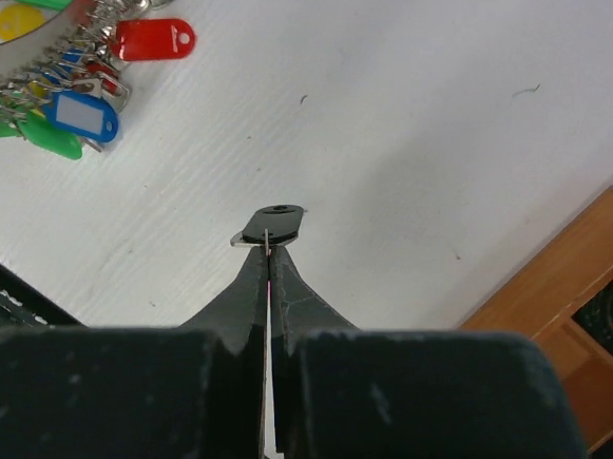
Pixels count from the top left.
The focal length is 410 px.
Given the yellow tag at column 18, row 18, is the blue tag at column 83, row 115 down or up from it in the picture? Down
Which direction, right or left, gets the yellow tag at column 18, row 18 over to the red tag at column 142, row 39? Right
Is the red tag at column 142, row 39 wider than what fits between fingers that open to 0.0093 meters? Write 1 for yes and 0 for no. 1
